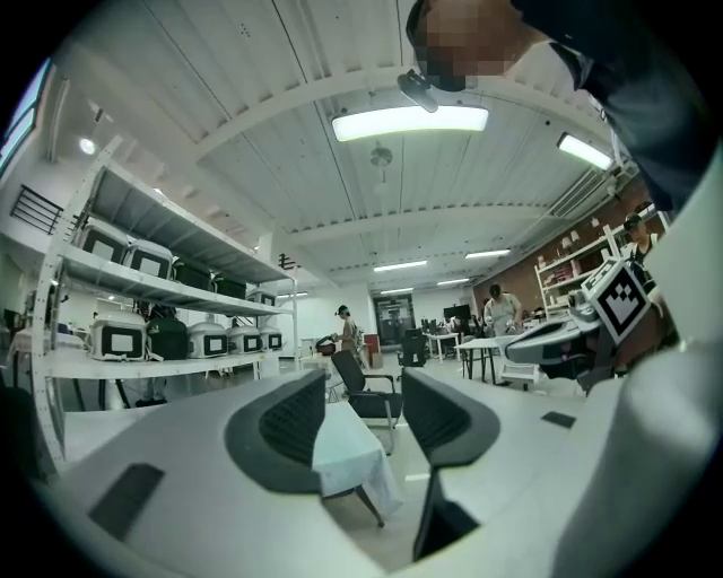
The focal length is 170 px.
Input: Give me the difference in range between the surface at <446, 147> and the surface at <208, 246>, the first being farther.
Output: About 0.4 meters.
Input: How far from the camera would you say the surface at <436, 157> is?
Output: About 1.5 meters.
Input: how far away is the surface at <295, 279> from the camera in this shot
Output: About 1.9 meters.
